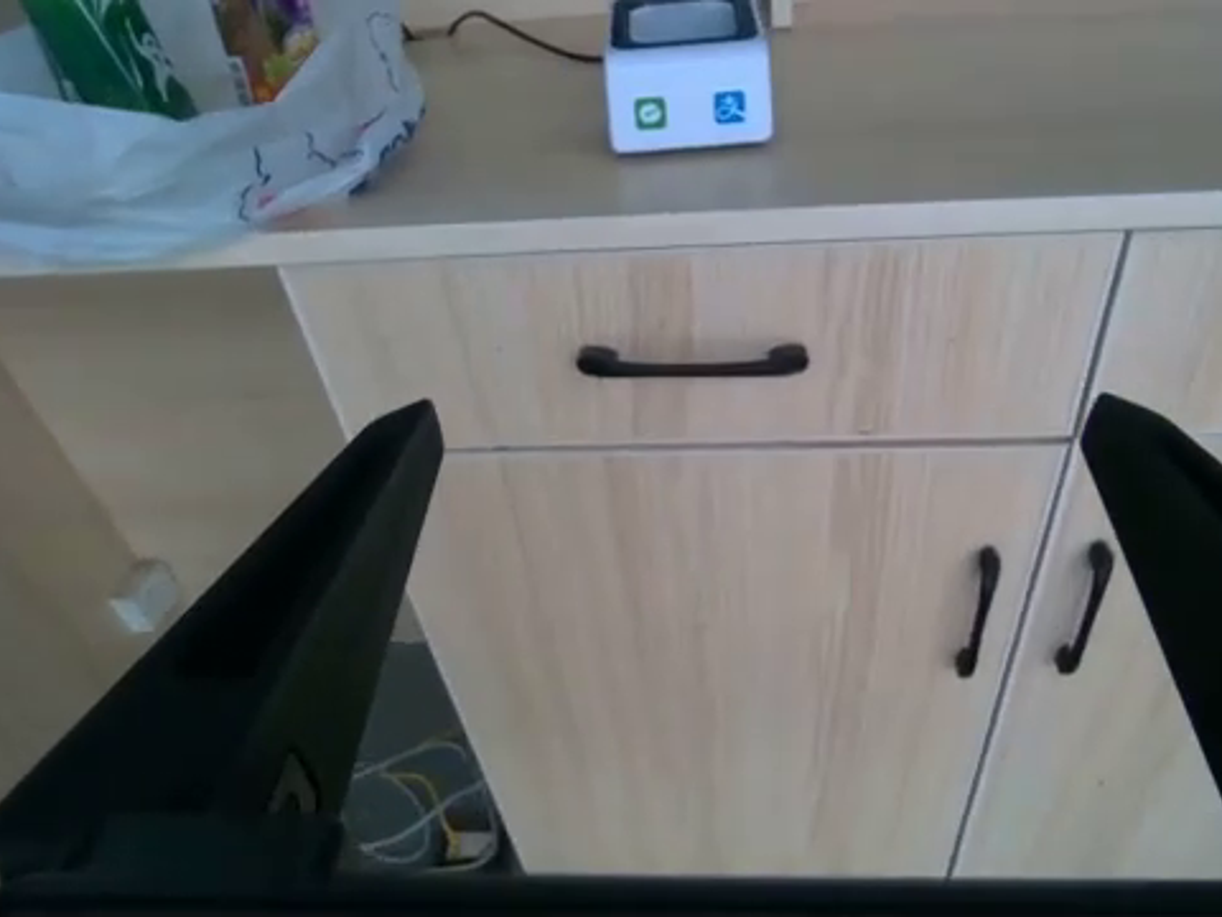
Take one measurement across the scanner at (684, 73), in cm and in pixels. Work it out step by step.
Actual size ~ 9.1 cm
Opposite edges: (605, 78), (770, 69)
Apparent size = sqrt((770 - 605)**2 + (78 - 69)**2) = 165 px
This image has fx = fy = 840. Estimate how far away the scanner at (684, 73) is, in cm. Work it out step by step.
Distance from the camera = focal length * actual size / apparent size = 840 * 9.1 / 165 = 46.3 cm
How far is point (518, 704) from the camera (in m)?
0.688
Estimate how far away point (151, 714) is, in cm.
6.6
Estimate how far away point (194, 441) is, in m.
1.119
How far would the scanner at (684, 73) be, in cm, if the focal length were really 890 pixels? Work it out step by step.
Distance from the camera = focal length * actual size / apparent size = 890 * 9.1 / 165 = 49.1 cm
